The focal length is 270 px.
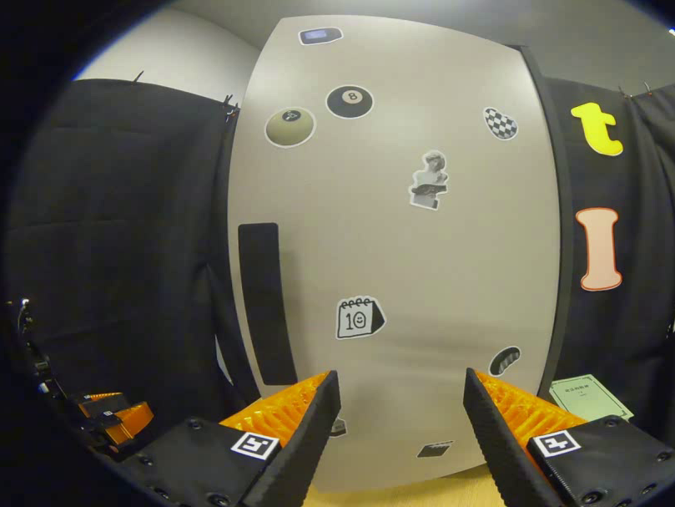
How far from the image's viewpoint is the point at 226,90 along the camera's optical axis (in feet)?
3.641

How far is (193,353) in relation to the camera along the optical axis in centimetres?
87.5

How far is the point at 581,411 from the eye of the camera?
0.309m

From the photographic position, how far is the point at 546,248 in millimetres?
237

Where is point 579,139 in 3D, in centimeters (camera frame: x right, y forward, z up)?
(79.5, 55.8, 48.5)

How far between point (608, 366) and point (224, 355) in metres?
1.552

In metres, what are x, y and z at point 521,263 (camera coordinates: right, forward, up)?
(0.196, 0.239, -0.011)

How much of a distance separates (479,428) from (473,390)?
0.027 meters

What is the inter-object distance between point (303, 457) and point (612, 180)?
1.087 metres

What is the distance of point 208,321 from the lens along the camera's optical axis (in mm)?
961

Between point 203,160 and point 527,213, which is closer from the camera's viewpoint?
point 527,213

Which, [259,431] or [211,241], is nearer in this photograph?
[259,431]

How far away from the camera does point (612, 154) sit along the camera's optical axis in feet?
1.637

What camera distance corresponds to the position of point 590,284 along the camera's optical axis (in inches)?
21.84

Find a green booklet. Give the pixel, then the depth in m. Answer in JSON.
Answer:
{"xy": [588, 398], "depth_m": 0.334}

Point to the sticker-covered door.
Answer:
(398, 250)

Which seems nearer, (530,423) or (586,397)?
(530,423)

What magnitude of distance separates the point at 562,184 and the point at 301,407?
1.161 ft

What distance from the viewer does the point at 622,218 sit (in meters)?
0.492
